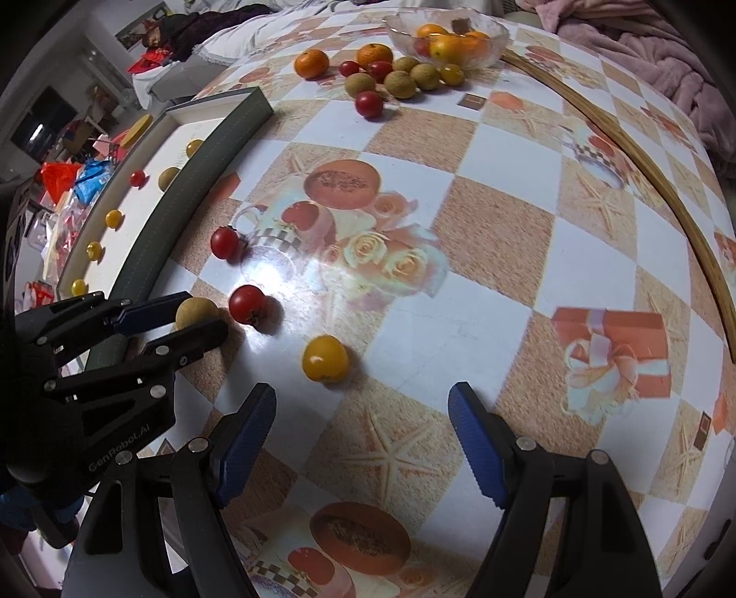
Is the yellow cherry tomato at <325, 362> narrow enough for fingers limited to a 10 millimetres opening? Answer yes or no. no
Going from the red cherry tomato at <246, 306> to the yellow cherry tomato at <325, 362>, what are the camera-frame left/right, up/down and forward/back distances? right by 44 millimetres, then down by 25 millimetres, then back by 17 millimetres
